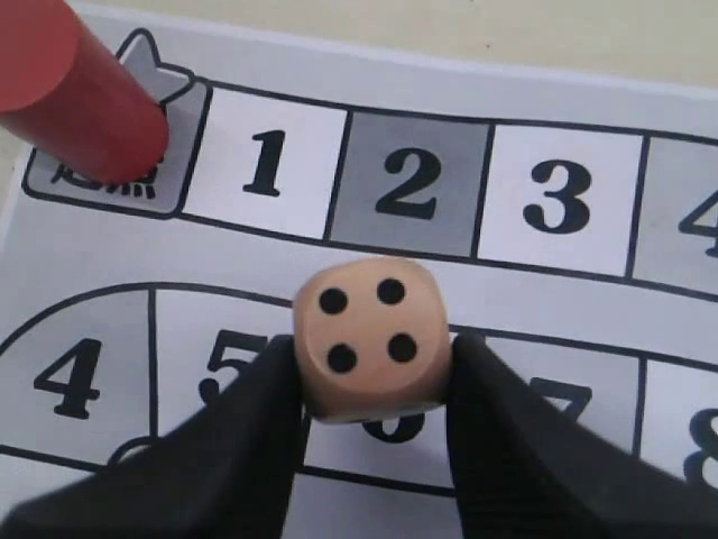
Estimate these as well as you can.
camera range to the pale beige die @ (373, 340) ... 10.6 centimetres
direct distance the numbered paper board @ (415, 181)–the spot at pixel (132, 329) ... 9.8 centimetres
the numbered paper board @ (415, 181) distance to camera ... 17.5 centimetres
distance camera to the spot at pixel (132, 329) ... 16.8 centimetres
